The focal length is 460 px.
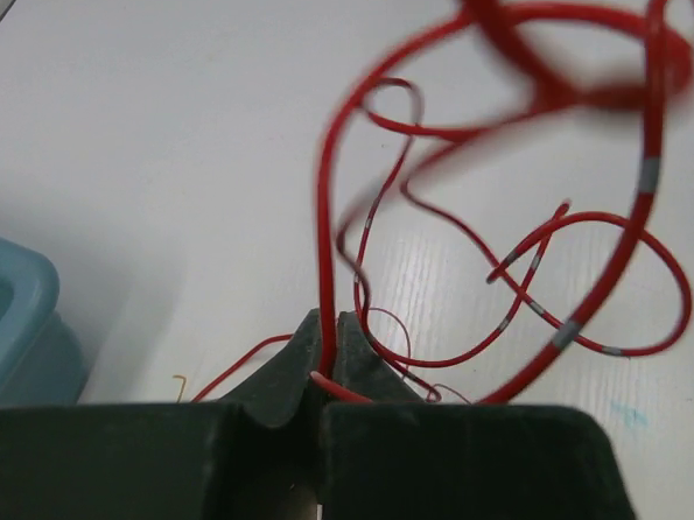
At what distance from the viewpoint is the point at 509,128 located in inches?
12.40

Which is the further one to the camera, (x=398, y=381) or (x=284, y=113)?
(x=284, y=113)

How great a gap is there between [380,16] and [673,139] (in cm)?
24.4

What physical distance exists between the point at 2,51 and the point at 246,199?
1.191ft

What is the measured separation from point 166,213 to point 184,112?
99mm

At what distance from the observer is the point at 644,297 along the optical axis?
0.25 meters

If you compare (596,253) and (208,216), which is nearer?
(596,253)

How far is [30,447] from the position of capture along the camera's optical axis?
0.107 ft

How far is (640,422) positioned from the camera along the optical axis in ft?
0.74

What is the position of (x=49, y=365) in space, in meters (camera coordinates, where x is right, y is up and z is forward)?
(-0.163, -0.058, 0.249)

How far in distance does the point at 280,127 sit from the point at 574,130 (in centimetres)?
21.2

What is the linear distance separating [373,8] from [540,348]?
0.32 meters

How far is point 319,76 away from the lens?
373 millimetres

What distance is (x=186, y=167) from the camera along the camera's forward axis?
0.36 meters

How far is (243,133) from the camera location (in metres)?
0.36

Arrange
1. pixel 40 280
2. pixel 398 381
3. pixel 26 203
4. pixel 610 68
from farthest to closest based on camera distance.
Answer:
pixel 26 203 → pixel 610 68 → pixel 40 280 → pixel 398 381

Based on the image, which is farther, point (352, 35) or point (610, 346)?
point (352, 35)

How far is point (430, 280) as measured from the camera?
0.915ft

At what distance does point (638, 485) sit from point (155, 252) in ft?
1.06

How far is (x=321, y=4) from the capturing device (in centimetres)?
41.2

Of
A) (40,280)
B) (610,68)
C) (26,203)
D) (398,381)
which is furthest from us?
(26,203)

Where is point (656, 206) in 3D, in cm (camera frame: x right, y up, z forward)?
(18.6, 3.2, 27.0)

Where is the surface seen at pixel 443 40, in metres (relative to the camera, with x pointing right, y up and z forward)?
(0.076, 0.174, 0.360)
